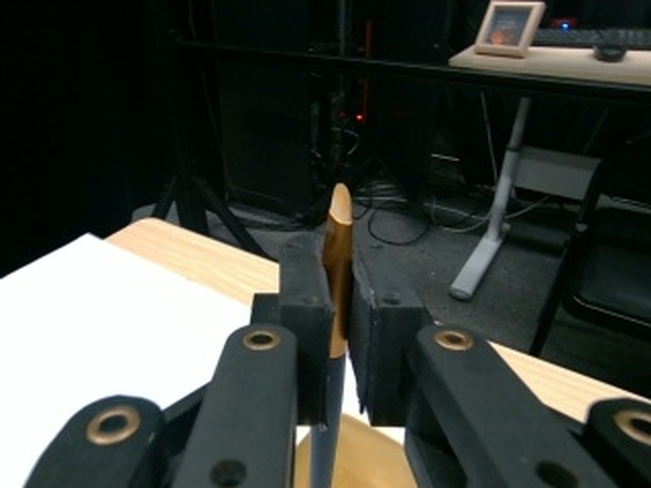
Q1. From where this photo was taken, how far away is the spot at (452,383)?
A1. Approximately 2.4 inches

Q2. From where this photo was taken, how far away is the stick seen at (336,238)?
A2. Approximately 3.7 inches

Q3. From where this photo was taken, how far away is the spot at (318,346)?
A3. Approximately 3.1 inches

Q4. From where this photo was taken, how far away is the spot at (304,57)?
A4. Approximately 43.7 inches

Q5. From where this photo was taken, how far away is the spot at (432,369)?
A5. Approximately 2.6 inches

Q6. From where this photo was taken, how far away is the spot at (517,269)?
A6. Approximately 64.3 inches

